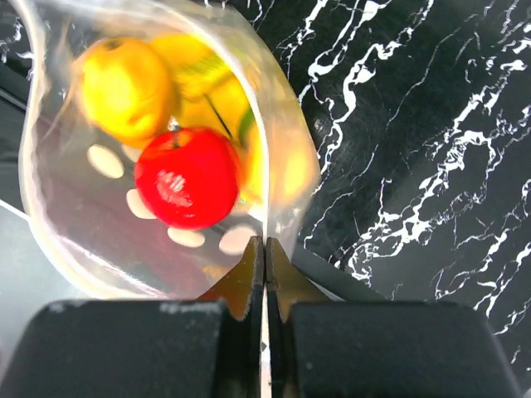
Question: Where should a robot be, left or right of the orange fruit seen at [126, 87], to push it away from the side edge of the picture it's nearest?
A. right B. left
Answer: B

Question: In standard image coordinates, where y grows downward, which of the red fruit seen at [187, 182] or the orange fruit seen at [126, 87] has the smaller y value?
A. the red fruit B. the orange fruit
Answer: B

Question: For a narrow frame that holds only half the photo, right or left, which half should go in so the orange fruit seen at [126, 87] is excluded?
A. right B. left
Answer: A

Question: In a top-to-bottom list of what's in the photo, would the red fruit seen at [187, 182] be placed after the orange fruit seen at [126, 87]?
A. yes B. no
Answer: A

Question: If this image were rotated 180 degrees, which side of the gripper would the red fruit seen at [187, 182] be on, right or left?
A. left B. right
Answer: B

